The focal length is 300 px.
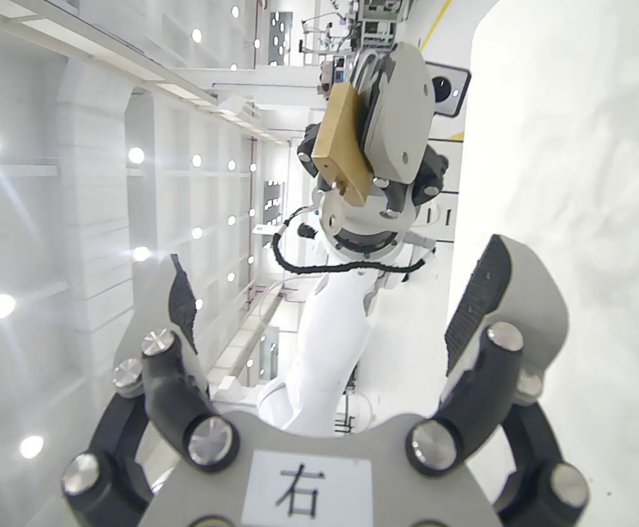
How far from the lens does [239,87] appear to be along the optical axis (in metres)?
4.63

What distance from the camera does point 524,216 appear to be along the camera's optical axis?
0.35m

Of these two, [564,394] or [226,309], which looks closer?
[564,394]

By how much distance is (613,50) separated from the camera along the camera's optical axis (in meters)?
0.21

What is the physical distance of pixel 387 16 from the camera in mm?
4359

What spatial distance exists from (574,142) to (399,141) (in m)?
0.24

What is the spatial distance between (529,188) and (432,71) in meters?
0.21

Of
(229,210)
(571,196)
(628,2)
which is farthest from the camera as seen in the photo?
(229,210)

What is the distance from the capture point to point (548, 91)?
0.30 metres

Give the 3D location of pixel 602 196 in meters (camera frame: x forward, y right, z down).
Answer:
(0.237, 0.236, -0.055)

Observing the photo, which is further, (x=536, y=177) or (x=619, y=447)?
(x=536, y=177)

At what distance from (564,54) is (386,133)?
28.7 centimetres

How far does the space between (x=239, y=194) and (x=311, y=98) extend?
8.223ft

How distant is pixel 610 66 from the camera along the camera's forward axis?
0.709 ft

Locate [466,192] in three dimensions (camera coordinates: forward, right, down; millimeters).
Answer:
(508, 257, -124)

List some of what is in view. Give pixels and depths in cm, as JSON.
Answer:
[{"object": "padlock", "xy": [338, 142], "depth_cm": 13.6}]

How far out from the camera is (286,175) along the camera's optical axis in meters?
6.23

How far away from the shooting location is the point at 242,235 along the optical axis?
6.50m
